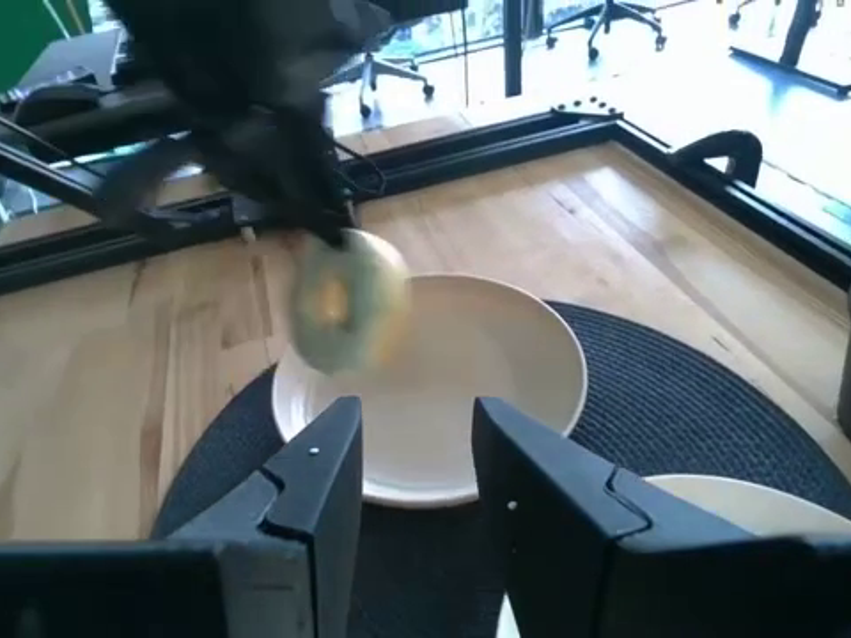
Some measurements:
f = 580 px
<question>Estimate how far from the lens the white plate at (490, 346) is.</question>
<answer>The depth is 40.8 cm.</answer>
<question>how far ahead of the gripper tips is the yellow donut along its axis</question>
<answer>Around 19.7 cm forward.</answer>
<question>aim check on the yellow donut, tolerance 1.5 cm
Write 1 for yes and 0 for no.</question>
<answer>0</answer>
